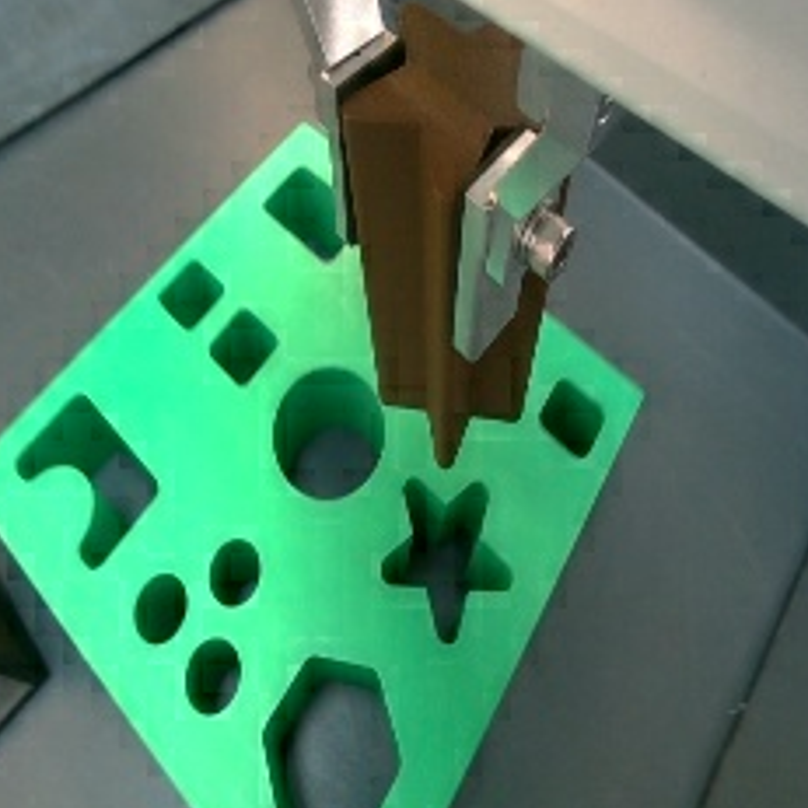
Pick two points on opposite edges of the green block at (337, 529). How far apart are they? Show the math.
Physical size ~ 22.8 cm
Edge pixels: (112, 321), (505, 684)
Apparent size = sqrt((505 - 112)**2 + (684 - 321)**2) = 535 px
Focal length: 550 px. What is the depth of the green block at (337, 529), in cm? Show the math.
Depth = focal length * physical size / apparent size = 550 * 22.8 / 535 = 23.4 cm
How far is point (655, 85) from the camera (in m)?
0.07
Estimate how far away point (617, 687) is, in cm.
26.4
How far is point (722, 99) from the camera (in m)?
0.06
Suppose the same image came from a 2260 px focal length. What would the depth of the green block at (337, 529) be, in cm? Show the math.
Depth = focal length * physical size / apparent size = 2260 * 22.8 / 535 = 96.3 cm
